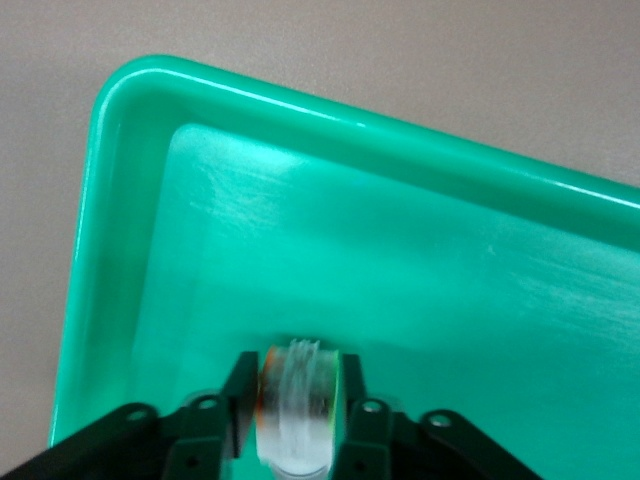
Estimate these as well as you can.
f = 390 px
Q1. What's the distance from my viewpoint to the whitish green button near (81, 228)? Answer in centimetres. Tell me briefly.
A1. I don't see any whitish green button in this image.

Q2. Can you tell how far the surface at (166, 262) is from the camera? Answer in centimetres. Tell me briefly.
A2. Looks like 18.1 centimeters.

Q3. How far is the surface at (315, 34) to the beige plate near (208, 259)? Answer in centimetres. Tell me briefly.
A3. This photo doesn't show any beige plate.

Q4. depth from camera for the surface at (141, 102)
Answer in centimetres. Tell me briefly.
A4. I'd estimate 14.8 centimeters.

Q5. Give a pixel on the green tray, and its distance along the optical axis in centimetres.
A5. (121, 251), 17.0 centimeters

